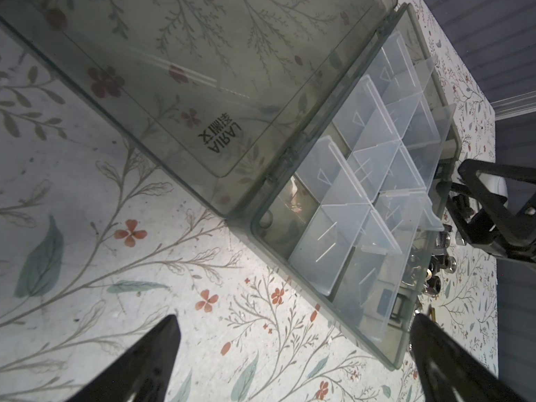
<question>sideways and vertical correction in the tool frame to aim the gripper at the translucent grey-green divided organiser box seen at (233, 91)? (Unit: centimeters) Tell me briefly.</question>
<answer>Shift 4.4 cm to the left and 7.4 cm up.</answer>
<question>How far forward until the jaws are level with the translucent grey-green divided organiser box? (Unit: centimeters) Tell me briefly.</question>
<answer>Roughly 12.8 cm ahead of the tips.</answer>
